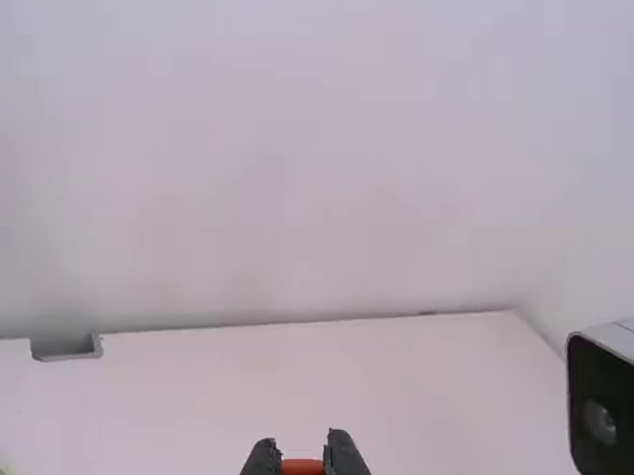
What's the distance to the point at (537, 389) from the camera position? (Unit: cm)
80.3 centimetres
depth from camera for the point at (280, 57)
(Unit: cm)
46.2 centimetres
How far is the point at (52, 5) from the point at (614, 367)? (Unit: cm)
39.2 centimetres
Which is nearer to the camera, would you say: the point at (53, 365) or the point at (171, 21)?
The point at (171, 21)
